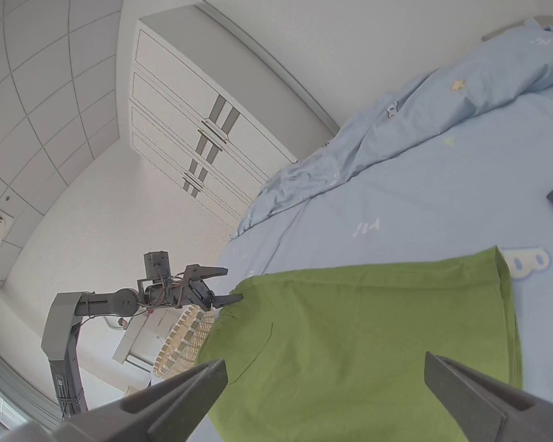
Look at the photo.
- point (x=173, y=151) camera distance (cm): 203.8
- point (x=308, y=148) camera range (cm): 146.3
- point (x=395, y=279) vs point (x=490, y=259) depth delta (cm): 7.2
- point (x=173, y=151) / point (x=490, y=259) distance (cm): 236.8
